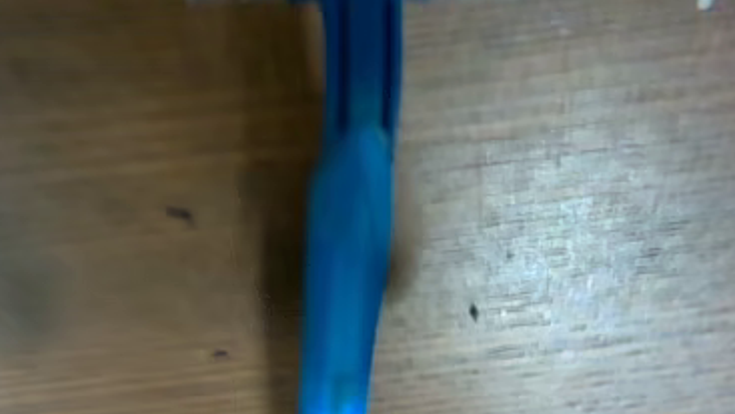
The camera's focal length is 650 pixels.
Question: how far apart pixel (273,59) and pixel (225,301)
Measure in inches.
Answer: 1.6 in

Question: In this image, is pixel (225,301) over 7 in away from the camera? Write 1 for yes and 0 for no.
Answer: 0

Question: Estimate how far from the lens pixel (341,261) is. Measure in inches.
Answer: 3.5 in

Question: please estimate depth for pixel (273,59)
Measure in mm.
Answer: 89 mm

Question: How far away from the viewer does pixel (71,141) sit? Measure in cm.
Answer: 8.9 cm

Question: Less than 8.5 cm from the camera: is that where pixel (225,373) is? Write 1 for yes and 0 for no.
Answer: 0

